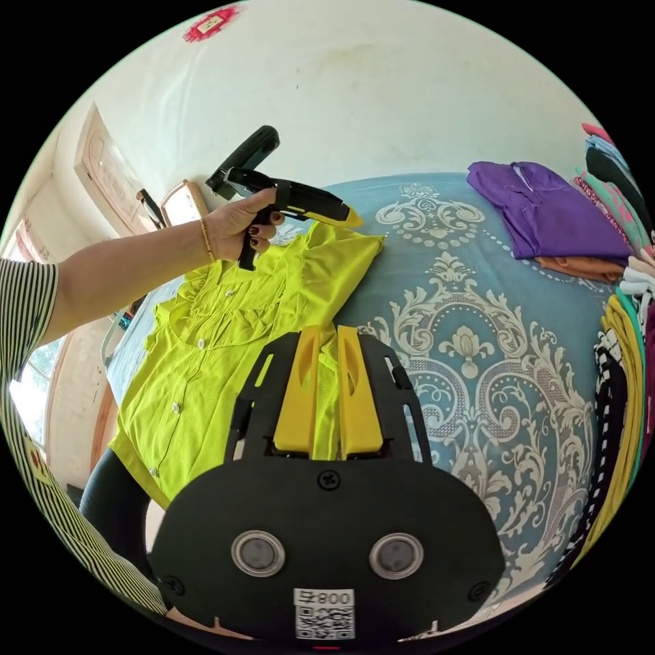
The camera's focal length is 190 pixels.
Of the spot at pixel (358, 499) and the spot at pixel (420, 343), which one is farther from the camera?
A: the spot at pixel (358, 499)
B: the spot at pixel (420, 343)
B
Of the spot at pixel (179, 217) and the spot at pixel (474, 316), which one is farther from the camera?
A: the spot at pixel (474, 316)
B: the spot at pixel (179, 217)
B
Of the spot at pixel (362, 248) and the spot at pixel (420, 177), which one is farther from the camera?
A: the spot at pixel (420, 177)
B: the spot at pixel (362, 248)
A
Compute the depth of the spot at pixel (398, 275) in camera coordinates.
A: 22.7 cm
B: 15.1 cm
C: 34.0 cm
C
How far is the spot at pixel (179, 217) from the spot at pixel (474, 316)?
A: 92.8 cm
B: 177.5 cm
B
Measure the straight-line distance from the spot at pixel (420, 177) to the spot at pixel (358, 499).
A: 97.1 cm
B: 301.2 cm
C: 55.1 cm
D: 171.0 cm
A
